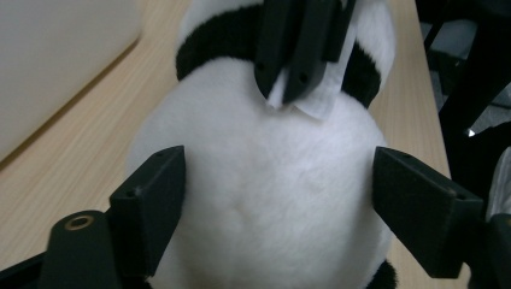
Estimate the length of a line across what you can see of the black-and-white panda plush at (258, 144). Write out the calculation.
True size ≈ 10.8 cm
Endpoints: (133, 144), (383, 144)
Size in pixels = 383 - 133 = 250 px
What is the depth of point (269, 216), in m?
0.095
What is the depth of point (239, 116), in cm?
10.3
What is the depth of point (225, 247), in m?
0.097
